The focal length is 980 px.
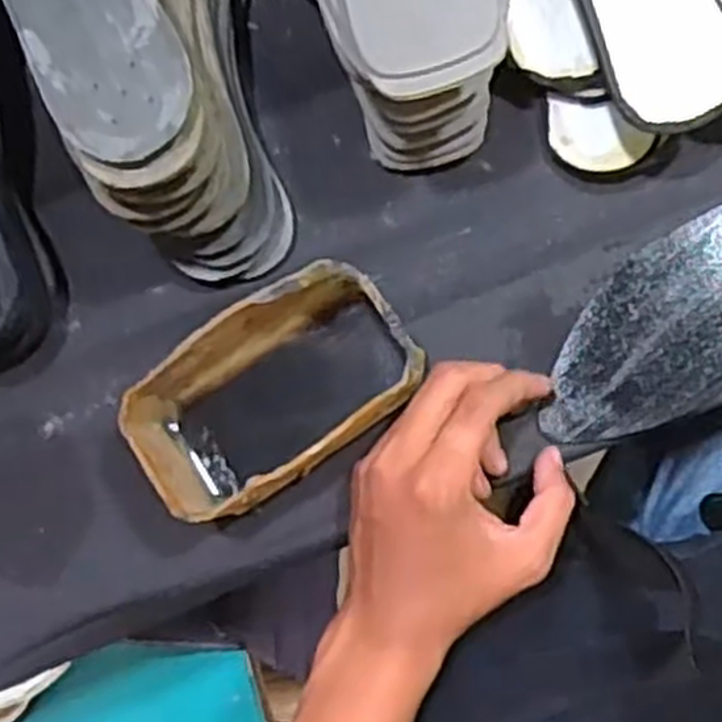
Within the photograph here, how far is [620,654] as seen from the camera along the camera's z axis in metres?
0.438

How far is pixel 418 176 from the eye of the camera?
1.636 ft

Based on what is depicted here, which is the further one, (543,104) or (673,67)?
(543,104)

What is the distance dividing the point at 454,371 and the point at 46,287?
0.206 metres

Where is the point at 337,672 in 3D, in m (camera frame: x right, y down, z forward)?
(-0.009, 0.141, 0.450)

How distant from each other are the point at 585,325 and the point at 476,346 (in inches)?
2.21

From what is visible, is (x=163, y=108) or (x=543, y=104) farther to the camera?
(x=543, y=104)

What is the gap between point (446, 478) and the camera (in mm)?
426

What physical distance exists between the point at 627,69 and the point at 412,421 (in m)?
0.187

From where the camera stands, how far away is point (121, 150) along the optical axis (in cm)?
39.1

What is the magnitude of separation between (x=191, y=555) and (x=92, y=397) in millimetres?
96

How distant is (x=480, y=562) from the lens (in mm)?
443

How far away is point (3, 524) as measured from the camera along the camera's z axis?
52.0 cm

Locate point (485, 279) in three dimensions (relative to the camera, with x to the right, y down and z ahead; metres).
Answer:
(0.066, -0.042, 0.502)

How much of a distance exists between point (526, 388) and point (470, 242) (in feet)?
0.316

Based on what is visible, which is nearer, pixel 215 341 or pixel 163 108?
pixel 163 108

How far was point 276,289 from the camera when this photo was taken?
43.9 cm

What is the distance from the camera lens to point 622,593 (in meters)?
0.492

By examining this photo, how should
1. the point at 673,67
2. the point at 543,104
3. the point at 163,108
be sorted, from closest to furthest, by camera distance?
the point at 163,108 < the point at 673,67 < the point at 543,104

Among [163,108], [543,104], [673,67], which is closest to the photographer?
[163,108]

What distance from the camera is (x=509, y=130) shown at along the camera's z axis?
49.1 cm

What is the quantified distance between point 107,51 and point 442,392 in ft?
0.649

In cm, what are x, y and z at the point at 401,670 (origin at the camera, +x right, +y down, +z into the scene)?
(2.0, 13.9, 44.3)
